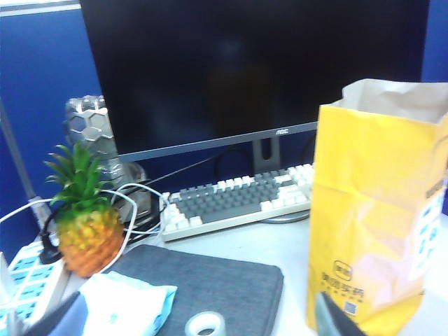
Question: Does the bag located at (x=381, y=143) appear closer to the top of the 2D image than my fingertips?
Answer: yes

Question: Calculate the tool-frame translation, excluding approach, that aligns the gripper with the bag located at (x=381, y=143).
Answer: 13.1 centimeters right, then 2.8 centimeters down

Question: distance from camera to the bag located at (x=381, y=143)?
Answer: 26.0 centimeters

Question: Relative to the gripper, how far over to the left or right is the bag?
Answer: 13.1 centimeters right

